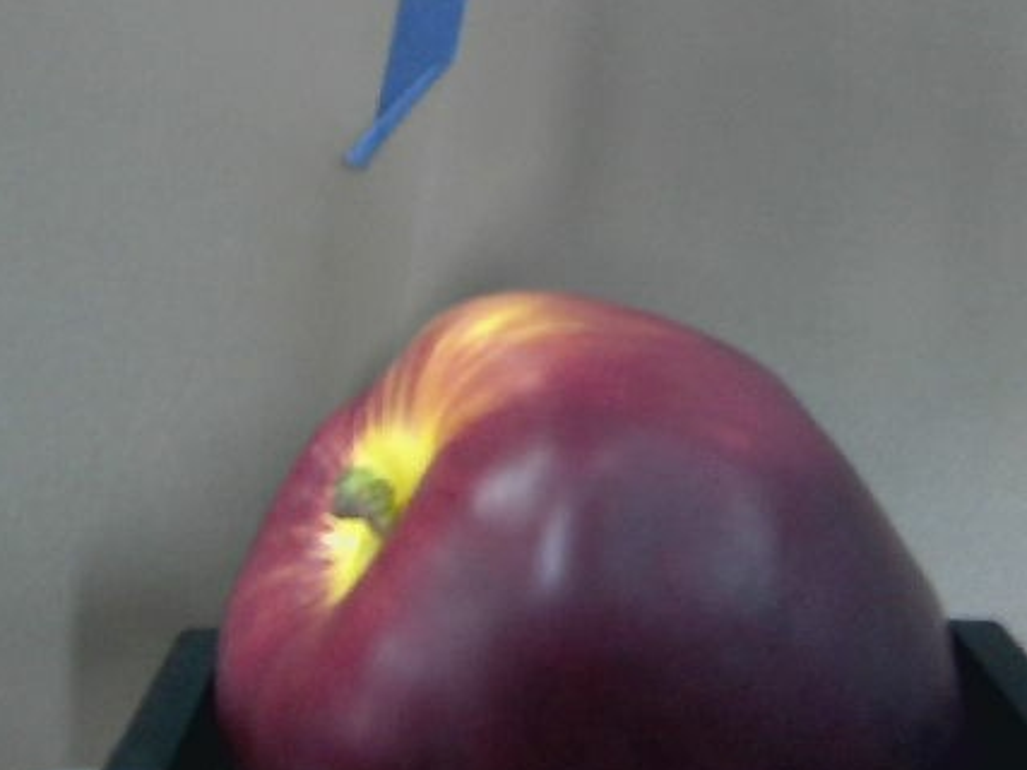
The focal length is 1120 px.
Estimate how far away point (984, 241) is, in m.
0.19
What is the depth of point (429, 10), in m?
0.16
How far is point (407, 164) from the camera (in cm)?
16.2
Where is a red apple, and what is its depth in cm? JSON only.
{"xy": [571, 578], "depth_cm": 11.3}
